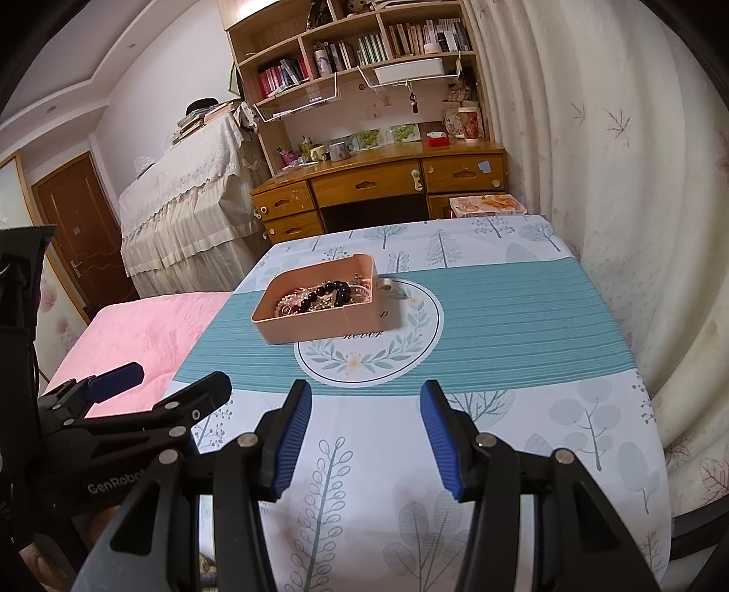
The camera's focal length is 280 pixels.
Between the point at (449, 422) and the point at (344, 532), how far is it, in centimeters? 17.9 cm
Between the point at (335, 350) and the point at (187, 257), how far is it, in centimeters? 158.3 cm
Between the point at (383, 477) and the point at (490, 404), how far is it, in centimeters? 12.2 cm
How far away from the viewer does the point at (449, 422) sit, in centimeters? 8.8 cm
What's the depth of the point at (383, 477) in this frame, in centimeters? 21.5 cm
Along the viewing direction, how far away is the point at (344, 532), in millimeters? 180 mm
